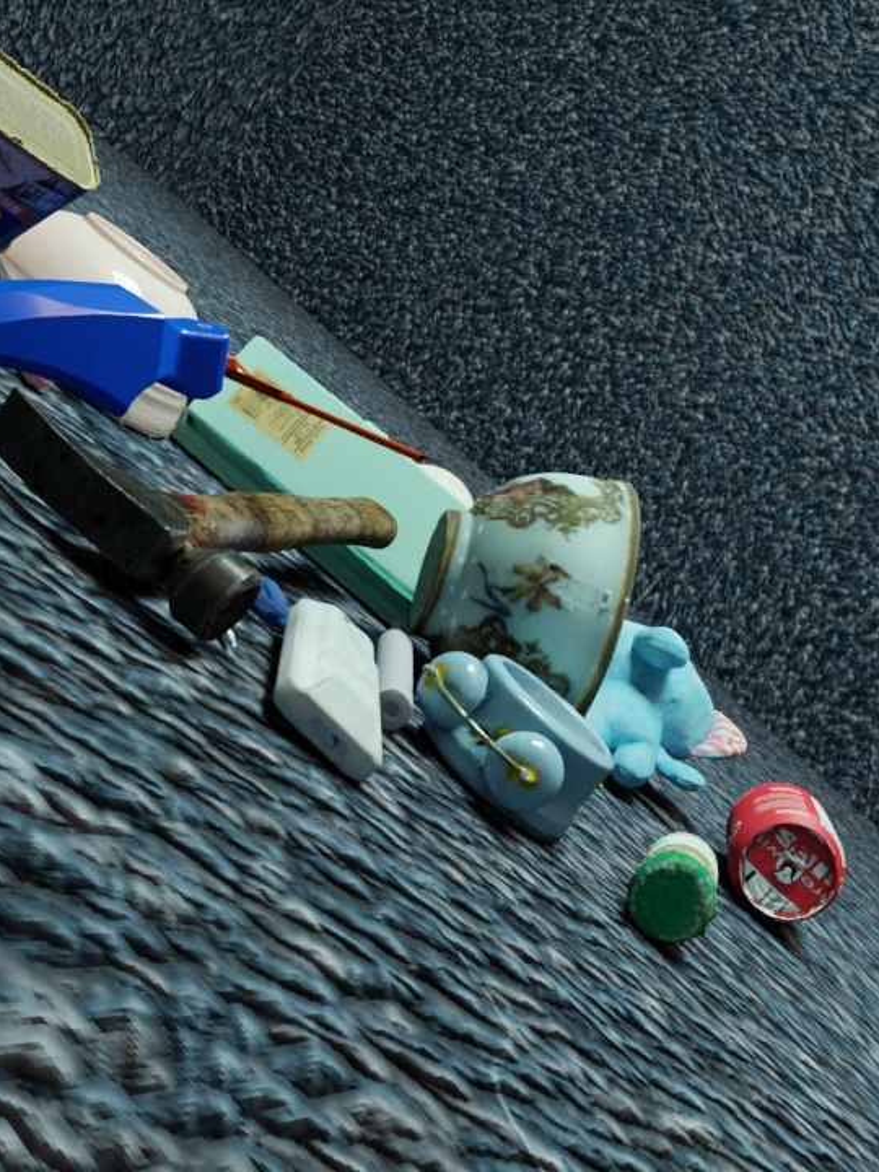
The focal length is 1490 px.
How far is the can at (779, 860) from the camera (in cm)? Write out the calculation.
Opposite edges: (786, 782), (786, 921)
True size across the line of sight ≈ 9.4 cm
Size in pixels = 921 - 782 = 139 px
Depth = focal length * true size / size in pixels = 1490 * 9.4 / 139 = 100.8 cm
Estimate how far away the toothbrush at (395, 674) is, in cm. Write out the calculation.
Opposite edges: (393, 628), (400, 728)
True size across the line of sight ≈ 5.0 cm
Size in pixels = sqrt((400 - 393)^2 + (728 - 628)^2) = 100 px
Depth = focal length * true size / size in pixels = 1490 * 5.0 / 100 = 74.5 cm
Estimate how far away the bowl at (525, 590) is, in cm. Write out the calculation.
Opposite edges: (627, 482), (557, 694)
True size across the line of sight ≈ 12.3 cm
Size in pixels = sqrt((627 - 557)^2 + (694 - 482)^2) = 223 px
Depth = focal length * true size / size in pixels = 1490 * 12.3 / 223 = 82.2 cm
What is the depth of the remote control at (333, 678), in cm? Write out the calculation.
Opposite edges: (332, 605), (341, 772)
True size across the line of sight ≈ 6.9 cm
Size in pixels = sqrt((341 - 332)^2 + (772 - 605)^2) = 167 px
Depth = focal length * true size / size in pixels = 1490 * 6.9 / 167 = 61.6 cm
